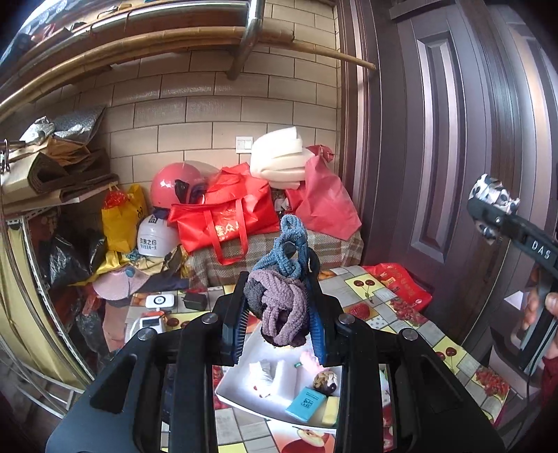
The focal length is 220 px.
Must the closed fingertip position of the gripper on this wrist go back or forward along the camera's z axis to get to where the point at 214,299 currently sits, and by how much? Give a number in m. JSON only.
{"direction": "forward", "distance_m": 0.507}

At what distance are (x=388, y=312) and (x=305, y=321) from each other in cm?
63.4

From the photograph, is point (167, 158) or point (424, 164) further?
point (167, 158)

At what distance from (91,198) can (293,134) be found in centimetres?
103.6

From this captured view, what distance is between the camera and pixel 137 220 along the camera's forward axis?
2.528 ft

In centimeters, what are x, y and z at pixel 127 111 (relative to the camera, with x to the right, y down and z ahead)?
(-72.6, -57.0, 74.9)

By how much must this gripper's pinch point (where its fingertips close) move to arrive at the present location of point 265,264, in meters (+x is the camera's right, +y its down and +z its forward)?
(-0.005, -0.016, -0.021)

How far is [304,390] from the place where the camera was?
0.333m

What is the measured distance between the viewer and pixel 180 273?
814mm

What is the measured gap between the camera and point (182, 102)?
834 millimetres

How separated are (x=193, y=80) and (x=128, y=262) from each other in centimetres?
89.2

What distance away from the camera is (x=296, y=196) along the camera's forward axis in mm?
937

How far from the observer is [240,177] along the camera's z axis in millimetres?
810

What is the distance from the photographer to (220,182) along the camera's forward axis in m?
0.807

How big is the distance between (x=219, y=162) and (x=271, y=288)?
998mm

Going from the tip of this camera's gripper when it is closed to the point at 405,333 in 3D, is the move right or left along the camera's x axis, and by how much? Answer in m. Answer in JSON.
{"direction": "right", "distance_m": 0.049}

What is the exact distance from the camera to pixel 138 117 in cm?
78.3

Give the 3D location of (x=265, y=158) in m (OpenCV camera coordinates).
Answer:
(-0.041, -0.272, 0.810)

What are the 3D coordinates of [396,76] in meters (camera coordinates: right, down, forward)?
(0.568, -0.710, 0.701)

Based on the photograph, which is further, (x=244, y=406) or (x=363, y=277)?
(x=363, y=277)

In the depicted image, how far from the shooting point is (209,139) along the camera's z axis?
36.82 inches

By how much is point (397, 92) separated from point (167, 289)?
1.310 meters

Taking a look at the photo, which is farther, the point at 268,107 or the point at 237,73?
the point at 268,107

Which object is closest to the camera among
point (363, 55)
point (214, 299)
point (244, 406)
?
point (244, 406)

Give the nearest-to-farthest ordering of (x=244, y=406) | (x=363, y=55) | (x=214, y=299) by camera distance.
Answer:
1. (x=244, y=406)
2. (x=214, y=299)
3. (x=363, y=55)

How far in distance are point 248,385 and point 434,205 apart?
919mm

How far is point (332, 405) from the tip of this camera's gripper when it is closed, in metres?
0.347
